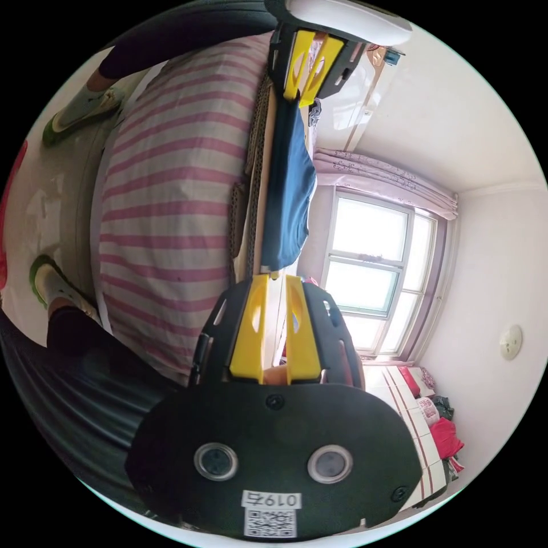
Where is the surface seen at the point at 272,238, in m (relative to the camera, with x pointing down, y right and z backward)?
(-0.066, -0.001, -0.263)

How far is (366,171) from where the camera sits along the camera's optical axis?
93.43 inches

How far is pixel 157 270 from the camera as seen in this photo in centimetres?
24.0

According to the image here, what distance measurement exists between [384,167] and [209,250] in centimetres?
372.1

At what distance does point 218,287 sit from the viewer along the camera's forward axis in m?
0.28

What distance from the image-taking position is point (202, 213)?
21.9cm

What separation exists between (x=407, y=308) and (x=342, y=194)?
3.29 metres

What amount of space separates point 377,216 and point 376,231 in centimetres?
35.1

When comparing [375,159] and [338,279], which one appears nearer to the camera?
[375,159]

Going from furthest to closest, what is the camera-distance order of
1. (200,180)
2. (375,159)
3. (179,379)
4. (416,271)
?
1. (416,271)
2. (375,159)
3. (179,379)
4. (200,180)

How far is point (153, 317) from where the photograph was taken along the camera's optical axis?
0.883 ft

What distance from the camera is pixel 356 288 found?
3.55 meters

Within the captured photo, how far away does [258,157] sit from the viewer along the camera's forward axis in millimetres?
209

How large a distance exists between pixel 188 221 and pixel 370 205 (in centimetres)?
388.8

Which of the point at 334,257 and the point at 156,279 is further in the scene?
the point at 334,257

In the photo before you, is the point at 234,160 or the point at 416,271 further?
the point at 416,271

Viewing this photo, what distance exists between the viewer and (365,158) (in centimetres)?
227.7

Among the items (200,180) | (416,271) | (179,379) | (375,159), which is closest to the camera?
(200,180)

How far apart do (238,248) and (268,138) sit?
0.19m

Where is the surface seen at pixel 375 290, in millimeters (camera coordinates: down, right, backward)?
(299, 2489, -3471)

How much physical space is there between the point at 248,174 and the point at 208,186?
0.07 metres

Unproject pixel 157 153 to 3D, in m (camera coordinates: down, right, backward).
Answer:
(-0.213, -0.199, -0.179)

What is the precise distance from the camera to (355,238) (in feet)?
10.64
